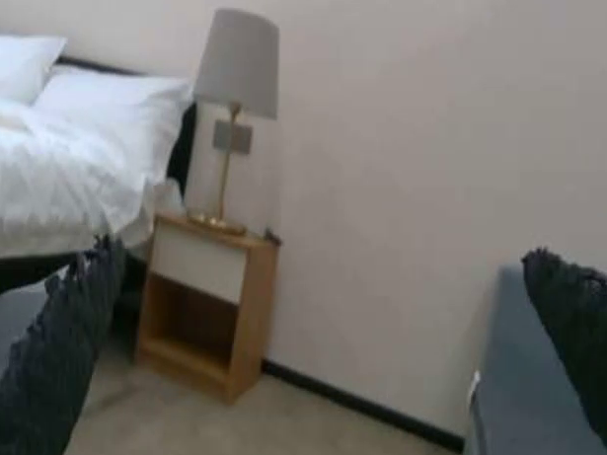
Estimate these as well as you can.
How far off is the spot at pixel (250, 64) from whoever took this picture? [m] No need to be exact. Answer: approximately 1.67 meters
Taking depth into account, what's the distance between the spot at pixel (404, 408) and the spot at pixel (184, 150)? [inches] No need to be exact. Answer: approximately 48 inches
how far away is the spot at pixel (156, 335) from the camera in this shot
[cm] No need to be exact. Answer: approximately 179 centimeters
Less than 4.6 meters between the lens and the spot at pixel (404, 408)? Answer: yes
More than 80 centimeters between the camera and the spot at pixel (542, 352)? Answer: yes
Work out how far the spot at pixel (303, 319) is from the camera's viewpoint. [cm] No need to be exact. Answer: approximately 197 centimeters
